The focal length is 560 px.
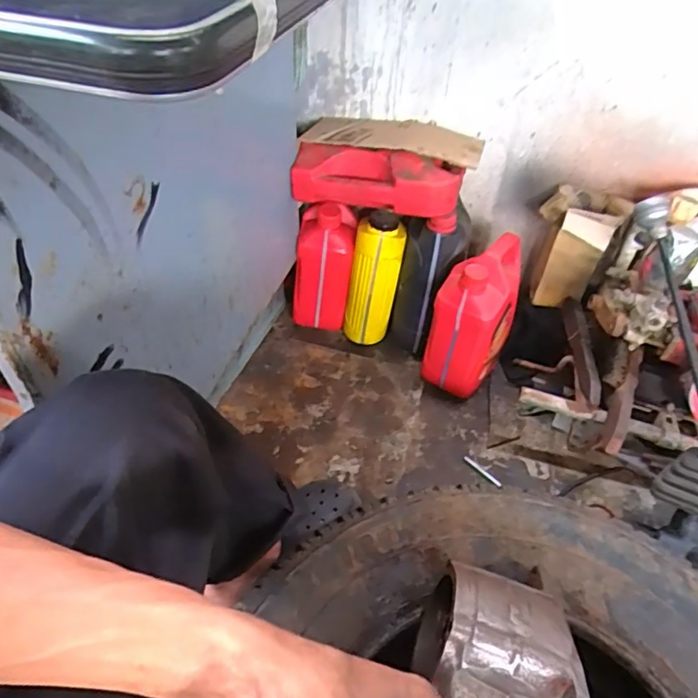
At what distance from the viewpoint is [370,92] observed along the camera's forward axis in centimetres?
104.0

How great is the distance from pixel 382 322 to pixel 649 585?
2.192 ft

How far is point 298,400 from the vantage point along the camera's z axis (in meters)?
1.076

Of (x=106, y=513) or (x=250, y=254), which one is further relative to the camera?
(x=250, y=254)

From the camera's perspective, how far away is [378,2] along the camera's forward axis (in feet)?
3.061

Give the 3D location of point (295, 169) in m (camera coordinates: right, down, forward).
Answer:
(-0.089, -0.299, 0.933)

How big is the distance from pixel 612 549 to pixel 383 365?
0.575 metres

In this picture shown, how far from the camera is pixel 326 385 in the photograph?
110.6 centimetres

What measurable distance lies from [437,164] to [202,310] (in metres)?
0.484

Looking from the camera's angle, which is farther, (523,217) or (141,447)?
(523,217)

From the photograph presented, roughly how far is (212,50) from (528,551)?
0.661 m

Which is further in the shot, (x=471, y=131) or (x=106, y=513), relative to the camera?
(x=471, y=131)

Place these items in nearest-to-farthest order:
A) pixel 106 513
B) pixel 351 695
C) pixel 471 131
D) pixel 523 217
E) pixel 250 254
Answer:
1. pixel 351 695
2. pixel 106 513
3. pixel 250 254
4. pixel 471 131
5. pixel 523 217

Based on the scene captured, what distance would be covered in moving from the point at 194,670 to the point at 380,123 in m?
0.948

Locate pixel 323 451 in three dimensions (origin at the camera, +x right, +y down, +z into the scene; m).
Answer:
(-0.045, 0.182, 0.997)

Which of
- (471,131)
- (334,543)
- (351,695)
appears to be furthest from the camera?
(471,131)

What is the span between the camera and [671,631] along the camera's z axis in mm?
638

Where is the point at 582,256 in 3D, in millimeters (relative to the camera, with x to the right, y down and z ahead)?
(421, -166, 1007)

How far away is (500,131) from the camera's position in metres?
1.000

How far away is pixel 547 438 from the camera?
1.034m

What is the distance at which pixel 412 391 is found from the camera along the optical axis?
110.7cm

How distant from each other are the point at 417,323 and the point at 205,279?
1.640 ft

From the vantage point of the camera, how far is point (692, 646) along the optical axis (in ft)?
2.055
